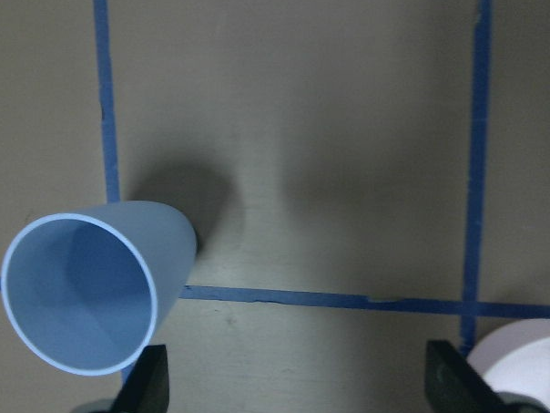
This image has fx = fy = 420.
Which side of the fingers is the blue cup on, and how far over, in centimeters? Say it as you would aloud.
left: twelve centimetres
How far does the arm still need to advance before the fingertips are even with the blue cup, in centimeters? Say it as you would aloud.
ten centimetres
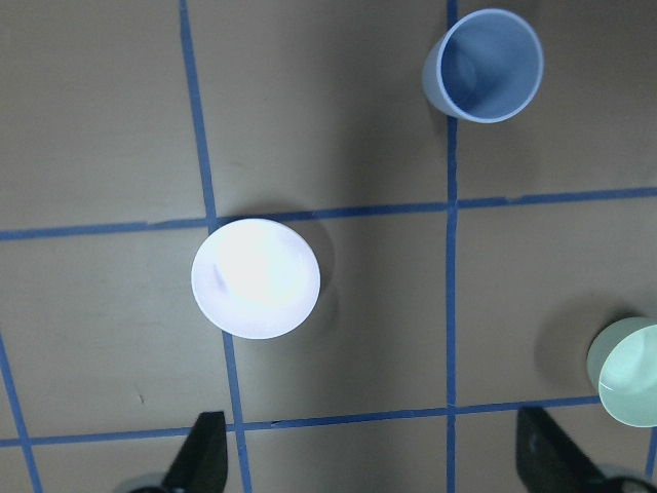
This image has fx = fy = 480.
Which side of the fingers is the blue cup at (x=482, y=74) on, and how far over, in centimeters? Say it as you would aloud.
right: twelve centimetres
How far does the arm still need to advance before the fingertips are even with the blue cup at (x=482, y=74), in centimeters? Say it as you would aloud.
twenty-nine centimetres
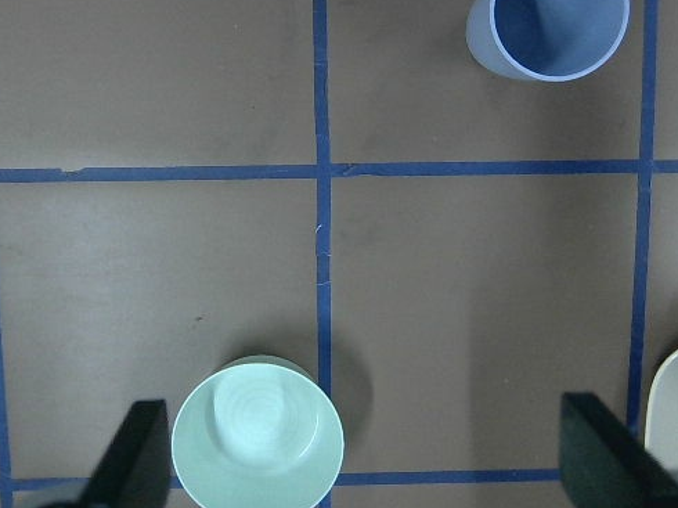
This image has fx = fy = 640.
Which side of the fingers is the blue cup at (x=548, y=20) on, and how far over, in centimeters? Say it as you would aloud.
right: fifteen centimetres
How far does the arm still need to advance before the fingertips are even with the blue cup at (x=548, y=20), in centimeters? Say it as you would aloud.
thirty centimetres
